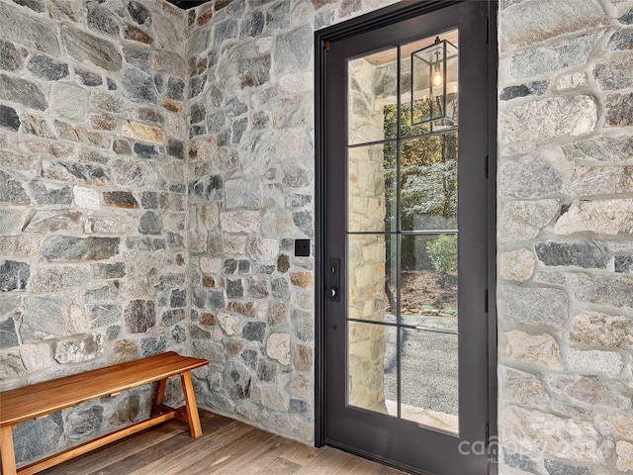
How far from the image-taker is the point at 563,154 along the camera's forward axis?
1813mm

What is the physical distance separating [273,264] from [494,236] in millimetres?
1355

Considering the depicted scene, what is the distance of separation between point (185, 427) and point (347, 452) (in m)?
1.10

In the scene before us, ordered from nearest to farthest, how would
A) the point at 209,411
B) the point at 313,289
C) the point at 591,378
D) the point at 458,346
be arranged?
the point at 591,378 → the point at 458,346 → the point at 313,289 → the point at 209,411

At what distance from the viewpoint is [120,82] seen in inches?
114

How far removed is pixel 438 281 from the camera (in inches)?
89.9

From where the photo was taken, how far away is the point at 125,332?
2.89m

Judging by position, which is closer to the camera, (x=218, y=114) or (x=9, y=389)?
(x=9, y=389)

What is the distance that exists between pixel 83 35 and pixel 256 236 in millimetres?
1621

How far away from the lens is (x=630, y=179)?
5.49ft

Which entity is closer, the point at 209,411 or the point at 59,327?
the point at 59,327

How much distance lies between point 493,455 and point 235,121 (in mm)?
2482

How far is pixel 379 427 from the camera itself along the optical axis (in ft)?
8.05

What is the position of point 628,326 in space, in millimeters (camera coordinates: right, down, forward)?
(1187, 337, 1670)

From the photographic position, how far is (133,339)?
9.63ft

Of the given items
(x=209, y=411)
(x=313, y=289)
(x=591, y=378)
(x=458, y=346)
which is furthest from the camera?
(x=209, y=411)

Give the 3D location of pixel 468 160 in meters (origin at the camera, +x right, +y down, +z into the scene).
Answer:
(0.75, -0.38, 2.17)

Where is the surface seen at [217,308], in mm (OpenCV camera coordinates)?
(-706, 503, 3119)

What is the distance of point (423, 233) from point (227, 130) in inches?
62.0

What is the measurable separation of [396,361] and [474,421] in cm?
47

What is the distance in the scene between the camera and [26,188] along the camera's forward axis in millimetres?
2424

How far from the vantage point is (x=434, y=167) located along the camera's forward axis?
229cm

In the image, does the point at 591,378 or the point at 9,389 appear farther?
the point at 9,389
